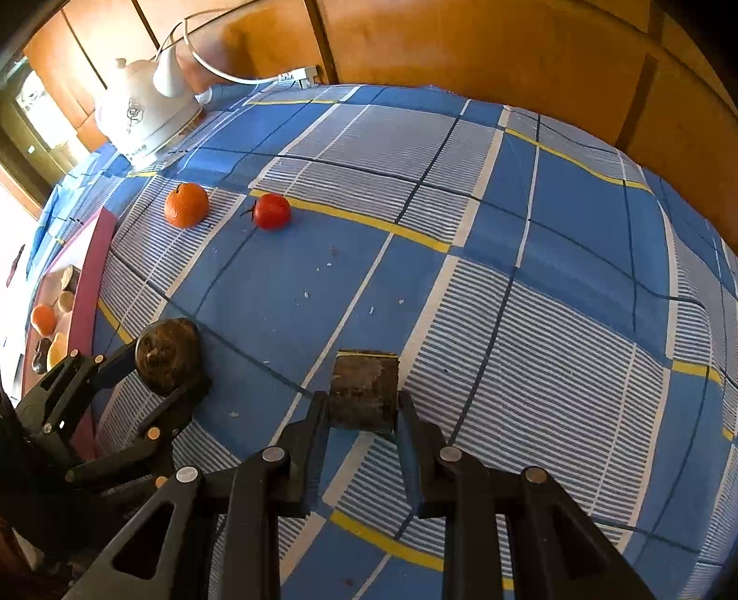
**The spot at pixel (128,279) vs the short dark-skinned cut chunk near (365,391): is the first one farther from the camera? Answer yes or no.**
yes

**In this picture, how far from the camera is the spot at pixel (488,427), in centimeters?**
Close to 11.9 cm.

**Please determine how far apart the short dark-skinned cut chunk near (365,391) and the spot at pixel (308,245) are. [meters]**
The distance is about 0.110 m.

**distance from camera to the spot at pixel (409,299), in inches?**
Close to 6.1 in.

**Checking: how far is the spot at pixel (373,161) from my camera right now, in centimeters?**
Somewhere near 21.0 cm.

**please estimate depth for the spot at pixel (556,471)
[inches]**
It's about 4.0 in away.

